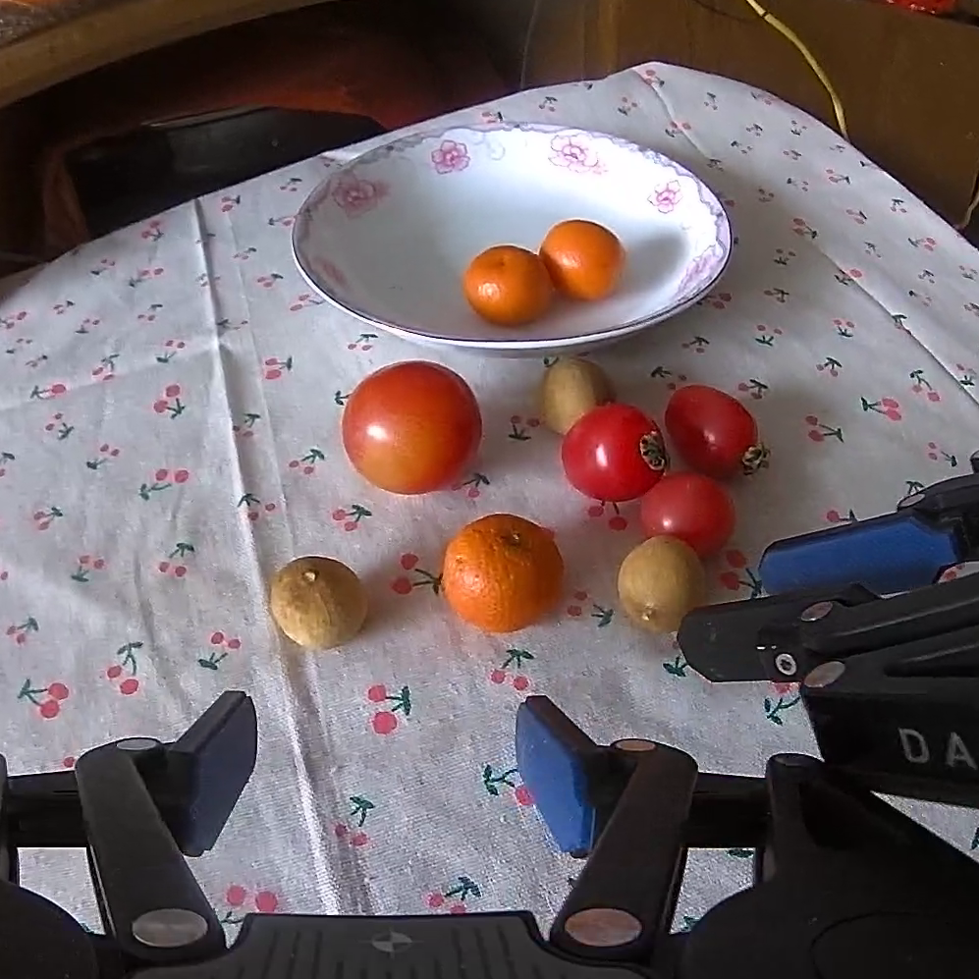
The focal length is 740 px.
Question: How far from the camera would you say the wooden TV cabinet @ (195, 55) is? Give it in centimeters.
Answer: 42.0 cm

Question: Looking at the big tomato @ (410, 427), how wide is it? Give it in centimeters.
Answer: 4.3 cm

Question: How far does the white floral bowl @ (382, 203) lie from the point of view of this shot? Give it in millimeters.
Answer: 327 mm

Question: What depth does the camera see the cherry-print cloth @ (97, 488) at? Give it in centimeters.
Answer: 26.1 cm

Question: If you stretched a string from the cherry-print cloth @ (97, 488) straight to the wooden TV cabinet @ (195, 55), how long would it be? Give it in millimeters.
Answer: 359 mm

